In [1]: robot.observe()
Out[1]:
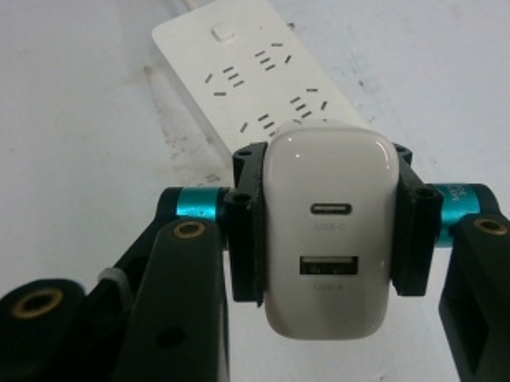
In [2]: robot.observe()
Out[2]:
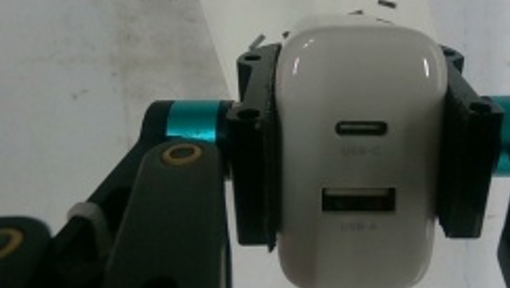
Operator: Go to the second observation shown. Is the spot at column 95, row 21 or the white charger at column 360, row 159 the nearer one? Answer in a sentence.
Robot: The white charger at column 360, row 159 is closer to the camera.
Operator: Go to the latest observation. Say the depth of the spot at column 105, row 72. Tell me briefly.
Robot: About 20.5 centimetres from the camera.
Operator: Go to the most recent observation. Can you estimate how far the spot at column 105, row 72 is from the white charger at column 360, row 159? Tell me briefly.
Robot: About 14.6 centimetres, straight-line.
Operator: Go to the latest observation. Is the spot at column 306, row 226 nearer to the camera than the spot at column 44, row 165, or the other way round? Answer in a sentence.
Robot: The spot at column 306, row 226 is the nearer one.
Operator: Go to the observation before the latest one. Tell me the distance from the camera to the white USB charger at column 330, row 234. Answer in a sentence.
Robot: Its depth is about 9.3 centimetres.
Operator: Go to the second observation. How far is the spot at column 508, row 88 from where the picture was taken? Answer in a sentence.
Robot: That's 20.6 centimetres.
